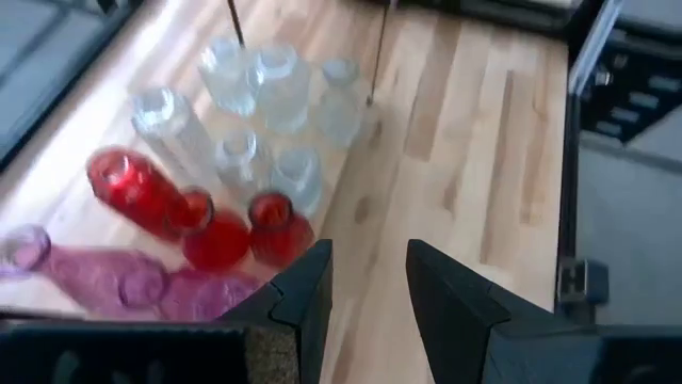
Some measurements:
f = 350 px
Input: Compute the depth of the point at 611,230 in camera coordinates.
Output: 137.2 centimetres
Input: Which one is more in the foreground, the point at 580,100 or the point at 226,287?
Output: the point at 226,287
Input: whats closer to the camera the point at 53,90 or the point at 204,150
Output: the point at 204,150
Input: Estimate the camera's range to the point at 387,41.
Output: 58.1 centimetres
Input: What is the depth value of the point at 34,172?
Output: 46.3 centimetres
